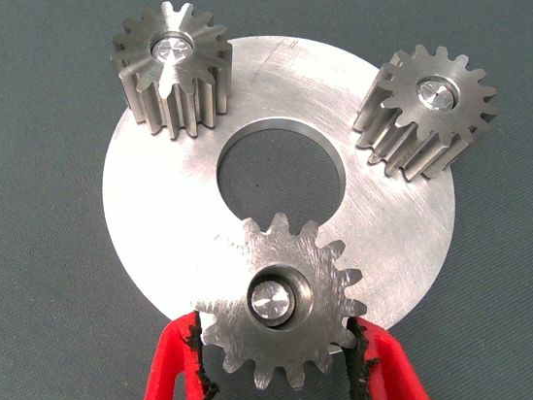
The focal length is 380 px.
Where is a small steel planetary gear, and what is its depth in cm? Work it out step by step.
Pixel: (172, 57)
Endpoints: (124, 89), (231, 49)
Size in the image = sqrt((231 - 124)^2 + (89 - 49)^2) = 114 px
True size: about 3.7 cm
Distance from the camera = focal length * true size / size in the image = 380 * 3.7 / 114 = 12.3 cm
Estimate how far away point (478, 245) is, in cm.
14.6
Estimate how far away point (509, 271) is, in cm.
14.4
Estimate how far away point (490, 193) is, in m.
0.153
